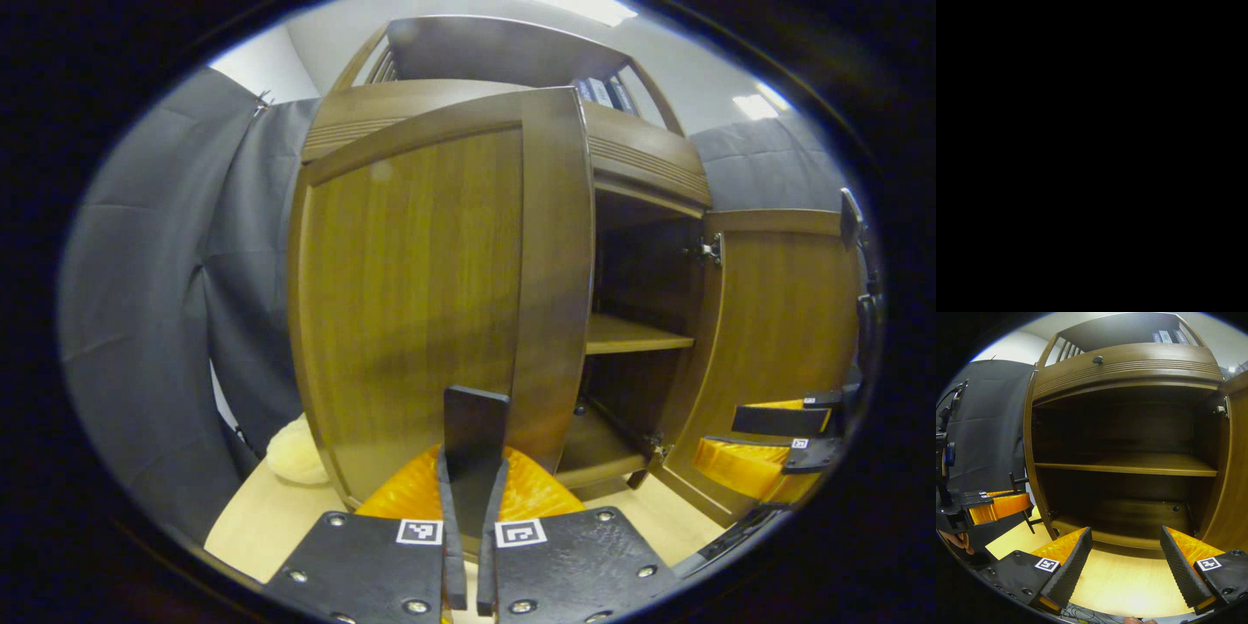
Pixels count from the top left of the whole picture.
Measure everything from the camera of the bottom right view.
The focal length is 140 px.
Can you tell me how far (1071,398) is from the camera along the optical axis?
34.8 cm

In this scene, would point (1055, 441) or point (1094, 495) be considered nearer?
point (1055, 441)

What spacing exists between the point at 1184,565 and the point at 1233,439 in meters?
0.24

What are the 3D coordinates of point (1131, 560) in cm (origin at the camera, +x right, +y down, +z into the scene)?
(11.1, 36.1, 36.7)

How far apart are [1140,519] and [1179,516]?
0.17 meters

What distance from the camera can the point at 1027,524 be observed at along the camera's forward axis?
0.63 metres

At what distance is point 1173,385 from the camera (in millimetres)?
203

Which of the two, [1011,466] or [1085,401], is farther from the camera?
[1011,466]

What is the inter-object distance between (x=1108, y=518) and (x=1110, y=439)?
1.282 ft

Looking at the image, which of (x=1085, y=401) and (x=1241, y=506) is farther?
(x=1085, y=401)

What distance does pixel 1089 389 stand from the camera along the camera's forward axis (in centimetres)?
28.2

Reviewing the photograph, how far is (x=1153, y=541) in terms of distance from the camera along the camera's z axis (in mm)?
352

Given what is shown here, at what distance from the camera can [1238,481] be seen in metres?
0.13

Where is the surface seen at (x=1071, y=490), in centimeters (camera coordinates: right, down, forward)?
(-10.2, 12.1, 65.6)

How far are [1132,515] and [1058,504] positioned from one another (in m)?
0.32

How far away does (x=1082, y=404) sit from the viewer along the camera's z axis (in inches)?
19.19

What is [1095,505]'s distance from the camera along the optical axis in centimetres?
64.1
